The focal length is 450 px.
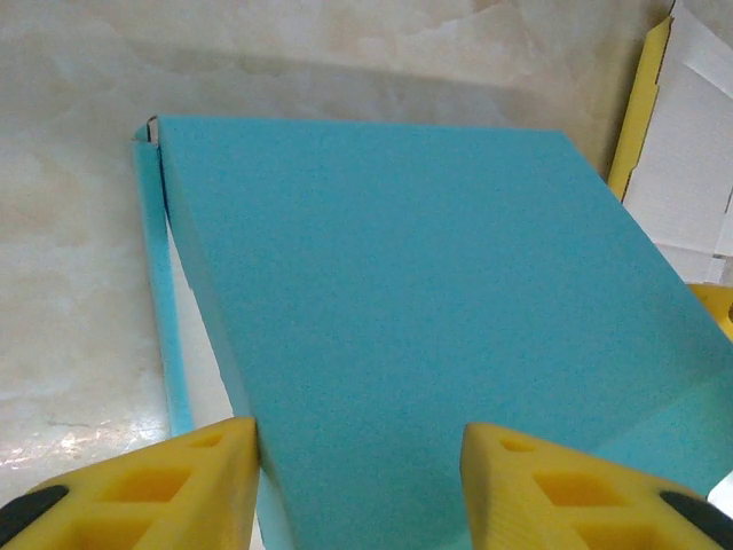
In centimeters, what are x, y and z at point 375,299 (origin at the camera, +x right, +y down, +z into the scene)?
(0.4, 0.6, 12.0)

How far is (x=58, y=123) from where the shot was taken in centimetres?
14.1

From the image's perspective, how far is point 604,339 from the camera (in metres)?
0.142

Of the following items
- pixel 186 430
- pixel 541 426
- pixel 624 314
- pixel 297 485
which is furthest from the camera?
pixel 186 430

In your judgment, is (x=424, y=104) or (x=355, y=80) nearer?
(x=355, y=80)

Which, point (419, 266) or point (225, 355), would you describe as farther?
point (419, 266)

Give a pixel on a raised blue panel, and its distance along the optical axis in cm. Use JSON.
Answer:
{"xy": [389, 298], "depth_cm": 12.2}

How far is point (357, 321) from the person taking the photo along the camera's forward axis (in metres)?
0.115

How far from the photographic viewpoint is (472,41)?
0.221 m

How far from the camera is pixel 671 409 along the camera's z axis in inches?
5.21

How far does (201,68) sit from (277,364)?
117 mm

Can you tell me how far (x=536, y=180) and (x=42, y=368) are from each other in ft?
0.651

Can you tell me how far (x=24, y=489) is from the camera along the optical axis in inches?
6.31

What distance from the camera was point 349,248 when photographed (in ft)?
0.419

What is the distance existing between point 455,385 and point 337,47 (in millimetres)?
145

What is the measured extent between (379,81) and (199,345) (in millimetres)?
136

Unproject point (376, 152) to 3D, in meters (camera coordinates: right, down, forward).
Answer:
(0.006, -0.044, 0.156)

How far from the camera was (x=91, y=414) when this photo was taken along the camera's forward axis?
166 mm
